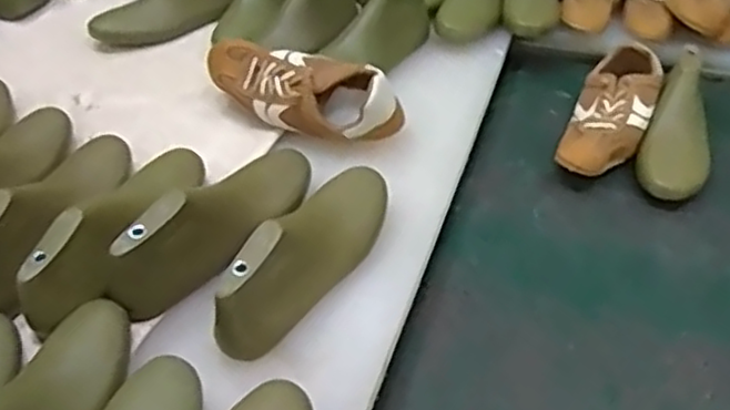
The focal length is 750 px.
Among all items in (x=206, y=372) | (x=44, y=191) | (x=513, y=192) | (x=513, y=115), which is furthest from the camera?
(x=513, y=115)

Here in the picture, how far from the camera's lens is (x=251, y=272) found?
2.289ft

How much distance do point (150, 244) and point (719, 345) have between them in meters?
0.595

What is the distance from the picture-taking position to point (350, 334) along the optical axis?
2.429ft

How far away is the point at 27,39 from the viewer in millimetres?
1161

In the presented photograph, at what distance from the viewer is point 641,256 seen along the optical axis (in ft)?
2.925

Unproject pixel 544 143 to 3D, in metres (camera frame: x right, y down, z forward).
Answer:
(0.248, -0.085, 1.045)

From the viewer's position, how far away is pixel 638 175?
0.968 meters

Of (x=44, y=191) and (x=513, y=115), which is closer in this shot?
(x=44, y=191)

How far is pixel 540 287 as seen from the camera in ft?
2.800

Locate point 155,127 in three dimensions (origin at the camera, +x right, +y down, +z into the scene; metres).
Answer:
(-0.286, -0.105, 1.032)

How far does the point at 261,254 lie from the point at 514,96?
57.6 centimetres

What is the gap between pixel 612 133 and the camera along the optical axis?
98.2 centimetres

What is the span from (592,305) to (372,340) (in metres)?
0.265

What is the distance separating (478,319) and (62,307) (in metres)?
0.423

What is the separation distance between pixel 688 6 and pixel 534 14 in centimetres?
22.5

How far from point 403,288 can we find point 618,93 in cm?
44.7

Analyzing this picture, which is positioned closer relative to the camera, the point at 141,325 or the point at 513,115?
the point at 141,325

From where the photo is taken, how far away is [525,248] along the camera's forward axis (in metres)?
0.896

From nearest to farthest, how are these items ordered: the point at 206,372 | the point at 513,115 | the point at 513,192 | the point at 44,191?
the point at 206,372
the point at 44,191
the point at 513,192
the point at 513,115

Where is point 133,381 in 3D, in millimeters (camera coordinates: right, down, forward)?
(-202, 155, 659)

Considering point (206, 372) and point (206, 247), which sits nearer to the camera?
point (206, 372)

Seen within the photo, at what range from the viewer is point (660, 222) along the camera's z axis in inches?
36.76
